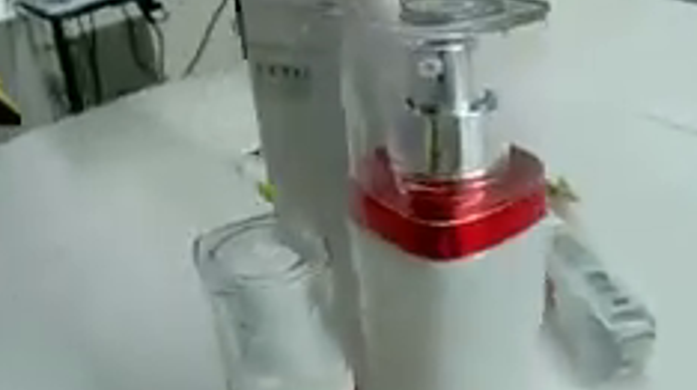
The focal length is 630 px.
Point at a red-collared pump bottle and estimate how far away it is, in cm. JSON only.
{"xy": [448, 195], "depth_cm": 12.6}
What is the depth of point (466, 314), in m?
0.13
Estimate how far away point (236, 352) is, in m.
0.13
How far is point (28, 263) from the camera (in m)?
0.38
